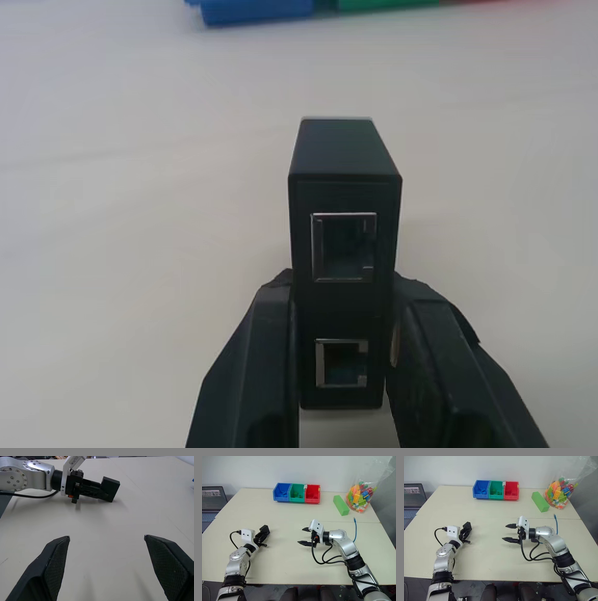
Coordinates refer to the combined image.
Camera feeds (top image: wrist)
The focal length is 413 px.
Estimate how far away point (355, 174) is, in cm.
7.5
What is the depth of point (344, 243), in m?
0.077
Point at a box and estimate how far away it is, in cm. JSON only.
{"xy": [344, 198], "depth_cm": 7.5}
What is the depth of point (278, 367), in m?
0.063
